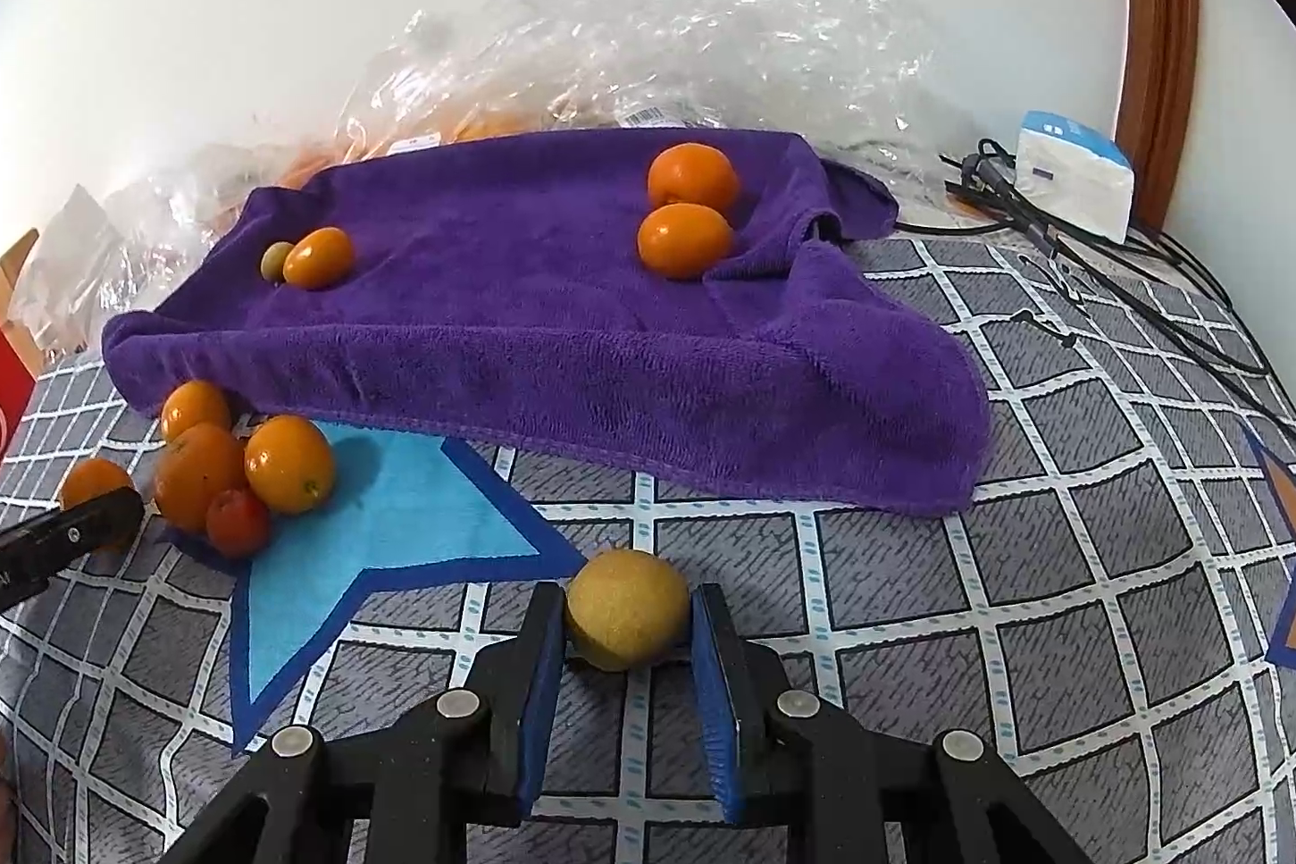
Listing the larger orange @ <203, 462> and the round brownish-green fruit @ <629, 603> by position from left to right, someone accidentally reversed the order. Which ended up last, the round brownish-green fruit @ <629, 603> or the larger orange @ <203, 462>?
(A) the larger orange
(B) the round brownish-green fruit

(A) the larger orange

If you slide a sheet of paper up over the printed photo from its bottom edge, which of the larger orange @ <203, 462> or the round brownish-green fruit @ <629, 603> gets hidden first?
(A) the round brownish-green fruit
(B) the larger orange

(A) the round brownish-green fruit

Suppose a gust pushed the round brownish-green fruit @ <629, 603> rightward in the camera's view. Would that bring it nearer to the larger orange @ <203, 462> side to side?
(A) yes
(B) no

(B) no

